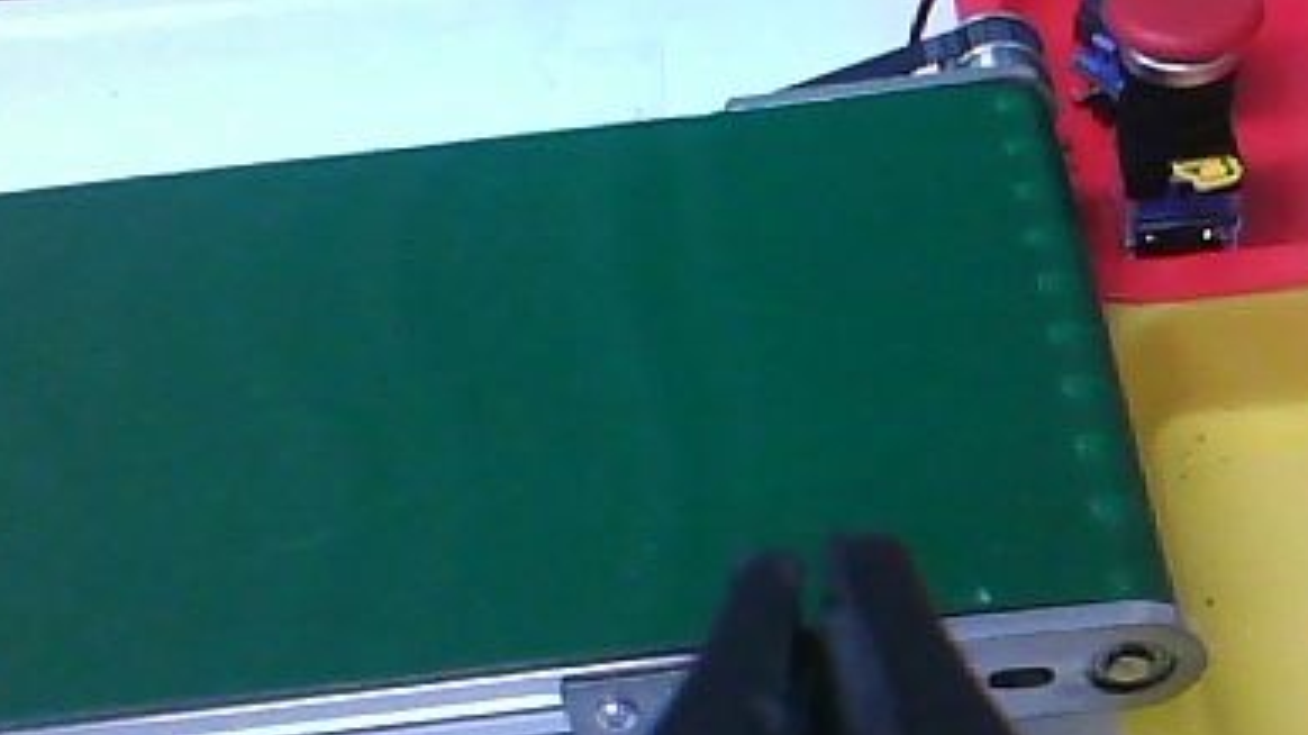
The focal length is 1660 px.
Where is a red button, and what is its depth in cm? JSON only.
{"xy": [1181, 8], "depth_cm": 40.1}
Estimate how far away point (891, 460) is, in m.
0.32
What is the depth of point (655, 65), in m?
0.54
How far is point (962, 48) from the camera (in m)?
0.41
